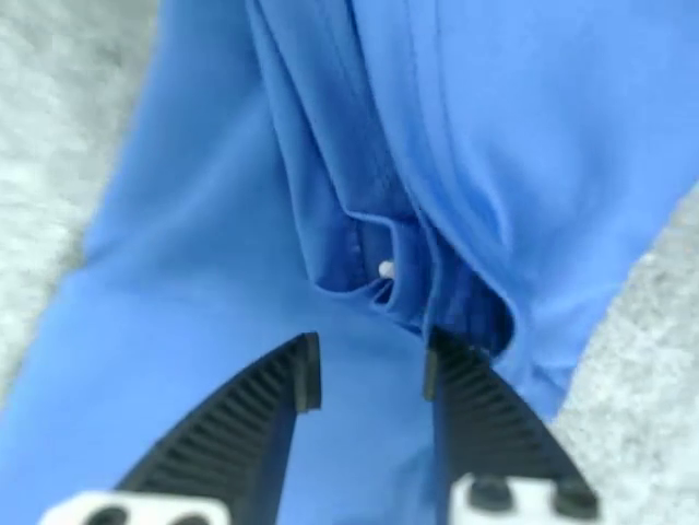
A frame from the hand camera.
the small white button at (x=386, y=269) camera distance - 12.3 cm
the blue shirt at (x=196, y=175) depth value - 11.8 cm
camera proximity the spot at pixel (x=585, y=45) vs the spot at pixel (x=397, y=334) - the spot at pixel (x=585, y=45)
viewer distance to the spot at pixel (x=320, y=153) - 11.2 cm
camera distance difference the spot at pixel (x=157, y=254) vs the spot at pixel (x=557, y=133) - 2.2 cm
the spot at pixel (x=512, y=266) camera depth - 11.6 cm
